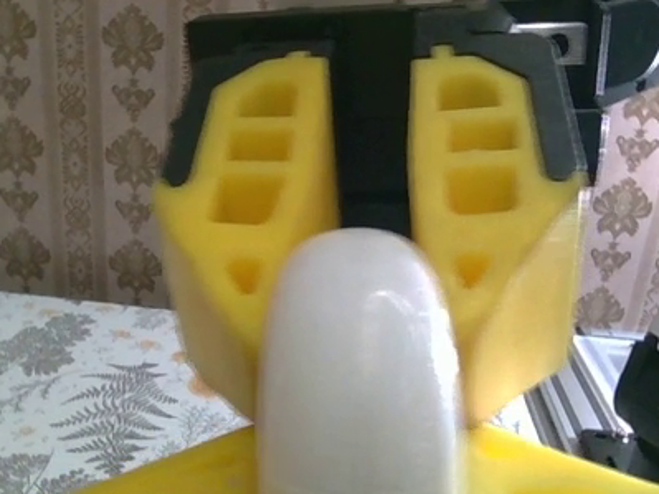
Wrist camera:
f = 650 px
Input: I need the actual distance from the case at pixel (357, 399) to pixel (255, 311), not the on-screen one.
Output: 28 millimeters.
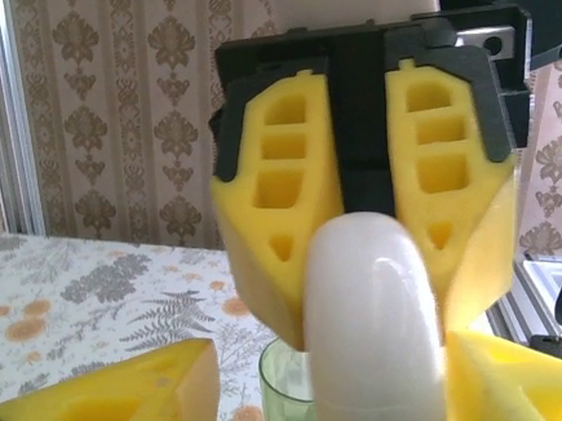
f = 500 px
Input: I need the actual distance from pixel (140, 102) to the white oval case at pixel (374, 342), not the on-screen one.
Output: 735 millimeters.
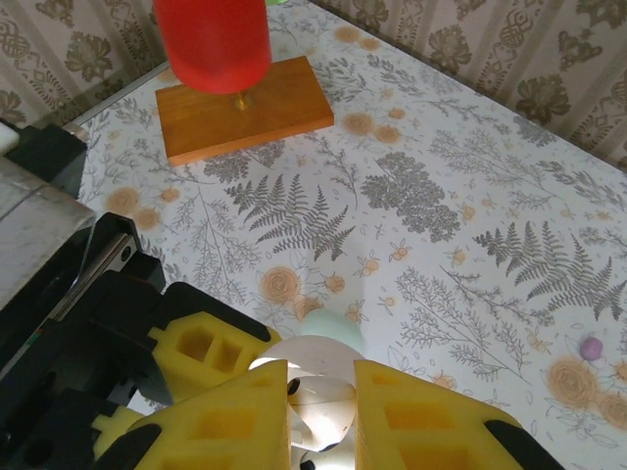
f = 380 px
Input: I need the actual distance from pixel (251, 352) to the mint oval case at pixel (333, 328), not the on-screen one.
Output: 236 millimeters.
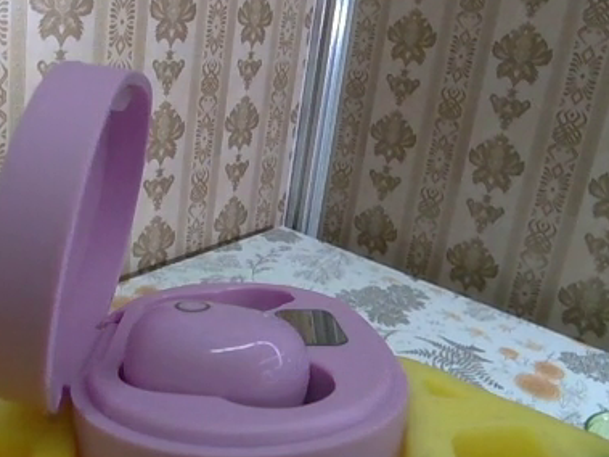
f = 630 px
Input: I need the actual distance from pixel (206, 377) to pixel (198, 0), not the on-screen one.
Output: 669 millimeters.
